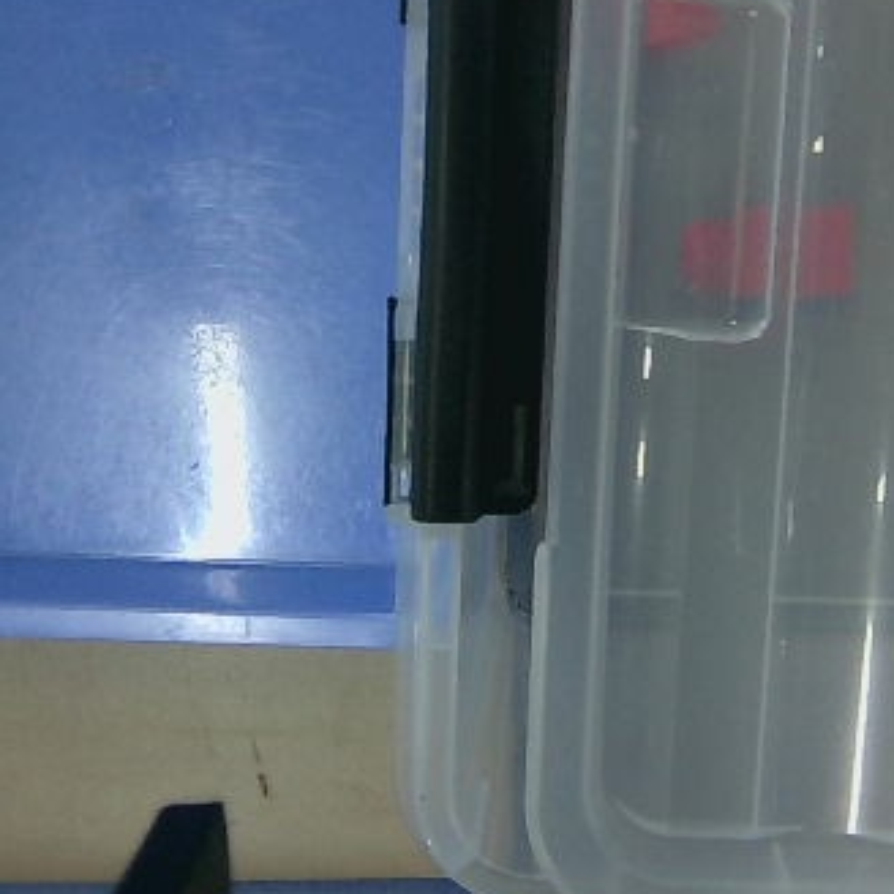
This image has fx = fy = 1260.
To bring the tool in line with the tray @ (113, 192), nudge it left.
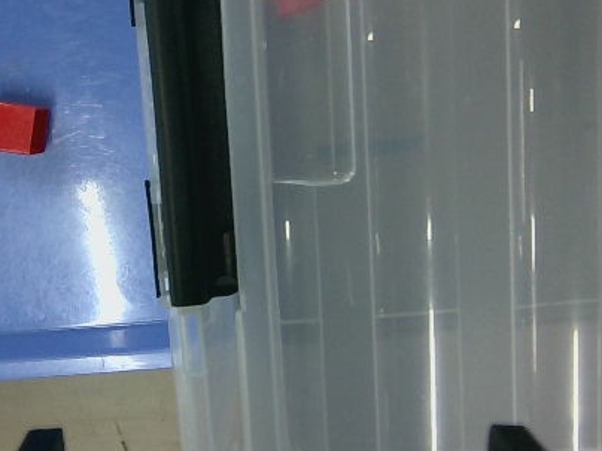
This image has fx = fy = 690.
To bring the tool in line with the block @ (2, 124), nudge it left.
